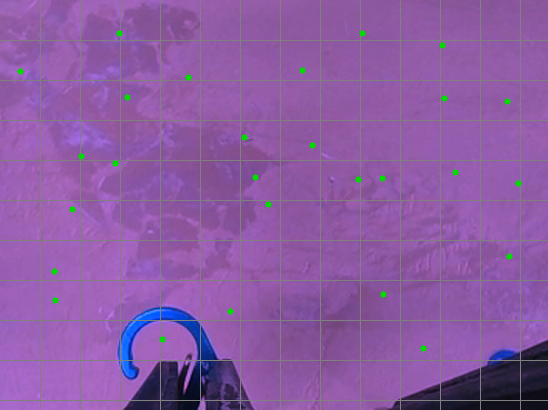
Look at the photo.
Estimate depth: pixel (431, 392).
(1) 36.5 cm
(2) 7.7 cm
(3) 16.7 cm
(3)
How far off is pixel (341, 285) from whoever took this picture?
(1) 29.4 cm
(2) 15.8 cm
(1)
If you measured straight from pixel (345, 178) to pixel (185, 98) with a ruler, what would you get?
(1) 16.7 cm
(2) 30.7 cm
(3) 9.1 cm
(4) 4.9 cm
(3)
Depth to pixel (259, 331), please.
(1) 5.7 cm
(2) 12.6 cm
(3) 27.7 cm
(3)
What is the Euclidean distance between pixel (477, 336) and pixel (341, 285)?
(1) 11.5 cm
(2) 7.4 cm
(2)
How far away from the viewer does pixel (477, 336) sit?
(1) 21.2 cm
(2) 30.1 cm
(2)
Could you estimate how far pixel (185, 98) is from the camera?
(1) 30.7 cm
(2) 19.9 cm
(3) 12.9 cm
(1)
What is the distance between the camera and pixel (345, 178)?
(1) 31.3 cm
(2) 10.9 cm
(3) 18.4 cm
(1)
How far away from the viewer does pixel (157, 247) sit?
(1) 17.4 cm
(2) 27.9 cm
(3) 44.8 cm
(2)
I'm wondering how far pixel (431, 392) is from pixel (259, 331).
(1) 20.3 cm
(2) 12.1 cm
(2)
